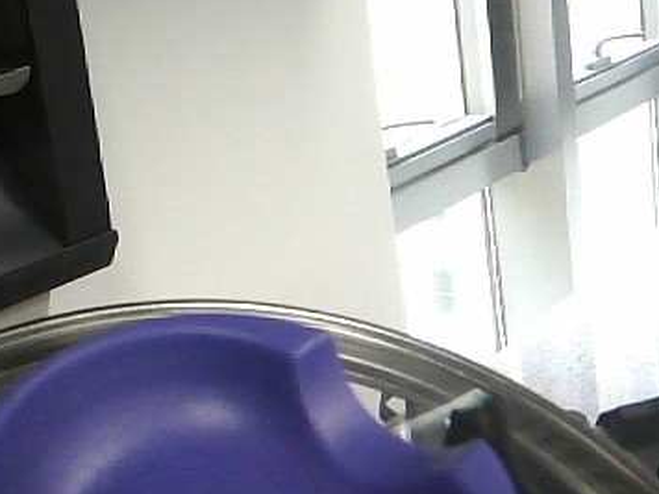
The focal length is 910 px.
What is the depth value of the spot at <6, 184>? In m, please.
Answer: 0.507 metres
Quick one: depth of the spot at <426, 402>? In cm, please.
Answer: 18.2 centimetres
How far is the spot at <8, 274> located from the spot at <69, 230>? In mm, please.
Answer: 44 millimetres
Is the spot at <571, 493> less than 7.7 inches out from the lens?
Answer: yes
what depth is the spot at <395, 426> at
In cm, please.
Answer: 17.9 centimetres
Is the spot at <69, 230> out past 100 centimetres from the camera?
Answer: no
